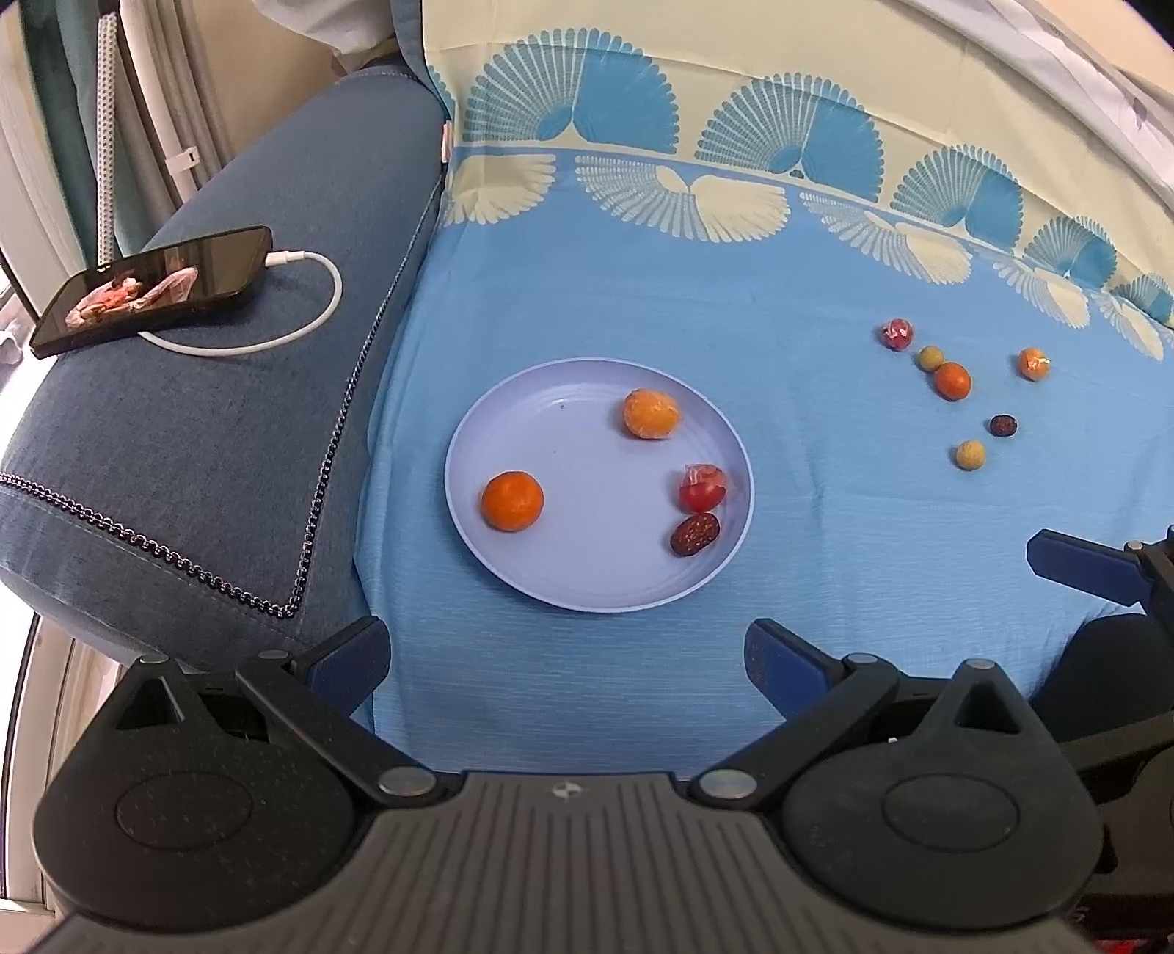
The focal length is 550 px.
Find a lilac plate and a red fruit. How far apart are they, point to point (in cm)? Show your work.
Lilac plate: at (596, 551), depth: about 33.6 cm
Red fruit: at (703, 485), depth: about 34.1 cm
Gap across the image: about 8.0 cm
Depth gap = 34.1 - 33.6 = 0.5 cm
Total distance = sqrt(gap across the image^2 + depth gap^2) = sqrt(8.0^2 + 0.5^2) = 8.0 cm
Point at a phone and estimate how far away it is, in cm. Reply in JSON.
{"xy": [169, 286], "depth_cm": 22.6}
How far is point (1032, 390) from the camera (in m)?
0.448
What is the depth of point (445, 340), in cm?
43.3
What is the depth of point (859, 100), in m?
0.502
